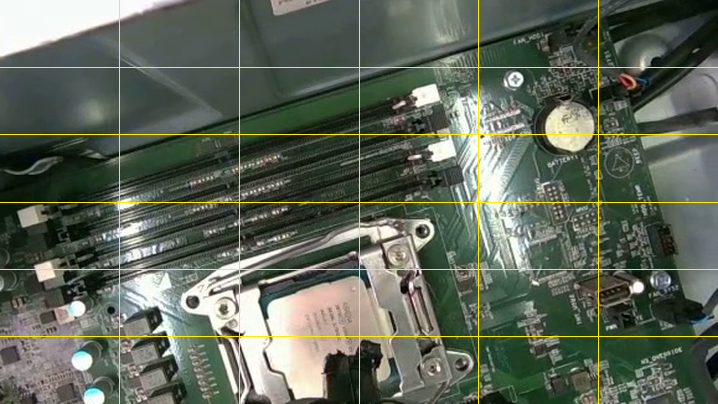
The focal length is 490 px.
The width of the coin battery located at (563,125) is 0.9 in.
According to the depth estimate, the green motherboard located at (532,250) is 7.8 in from the camera.
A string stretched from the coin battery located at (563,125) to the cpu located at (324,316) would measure 4.7 in.
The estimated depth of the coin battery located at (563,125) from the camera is 7.5 in.
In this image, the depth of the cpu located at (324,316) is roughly 7.4 in.
